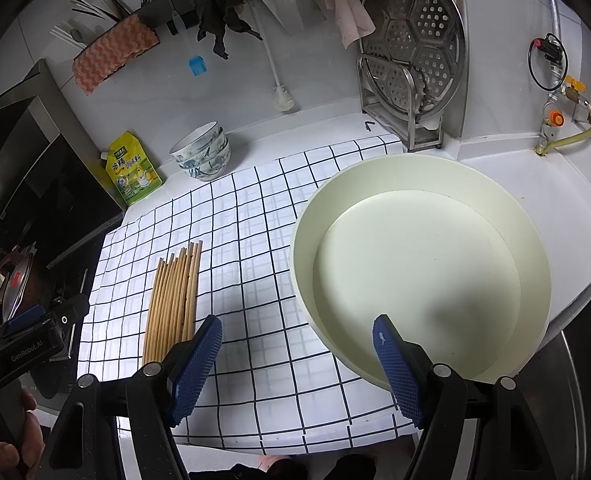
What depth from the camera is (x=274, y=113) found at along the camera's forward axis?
53.6cm

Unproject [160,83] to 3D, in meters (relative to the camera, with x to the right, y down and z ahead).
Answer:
(-0.295, -0.355, 0.410)

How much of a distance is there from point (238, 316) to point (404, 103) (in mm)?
447

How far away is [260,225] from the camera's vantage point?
0.382 meters

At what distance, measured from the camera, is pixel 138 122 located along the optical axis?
0.459 metres

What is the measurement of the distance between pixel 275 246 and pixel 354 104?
0.434 metres

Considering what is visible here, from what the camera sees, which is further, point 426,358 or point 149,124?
point 149,124

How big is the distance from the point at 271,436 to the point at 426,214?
1.054 ft

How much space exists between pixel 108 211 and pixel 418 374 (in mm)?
714

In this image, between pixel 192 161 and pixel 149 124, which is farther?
pixel 149 124

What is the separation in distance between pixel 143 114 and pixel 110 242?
30.8cm

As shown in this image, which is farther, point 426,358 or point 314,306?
point 314,306

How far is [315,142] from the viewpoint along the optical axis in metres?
0.503

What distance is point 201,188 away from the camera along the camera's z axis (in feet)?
1.506

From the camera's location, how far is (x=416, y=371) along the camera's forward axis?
0.069m

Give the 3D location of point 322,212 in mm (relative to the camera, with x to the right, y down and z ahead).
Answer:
(32, -33, 296)

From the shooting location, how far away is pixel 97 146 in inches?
17.97

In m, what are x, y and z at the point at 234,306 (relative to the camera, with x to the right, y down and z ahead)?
(-0.078, 0.085, 0.305)

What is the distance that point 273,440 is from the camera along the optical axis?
19.2cm

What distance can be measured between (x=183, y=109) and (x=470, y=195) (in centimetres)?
58.2

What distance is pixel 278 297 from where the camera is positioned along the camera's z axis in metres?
0.299

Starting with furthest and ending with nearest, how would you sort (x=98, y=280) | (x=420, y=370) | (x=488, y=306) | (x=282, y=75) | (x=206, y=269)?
(x=282, y=75)
(x=98, y=280)
(x=206, y=269)
(x=488, y=306)
(x=420, y=370)

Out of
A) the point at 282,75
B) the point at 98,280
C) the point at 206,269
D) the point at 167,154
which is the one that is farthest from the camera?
the point at 167,154
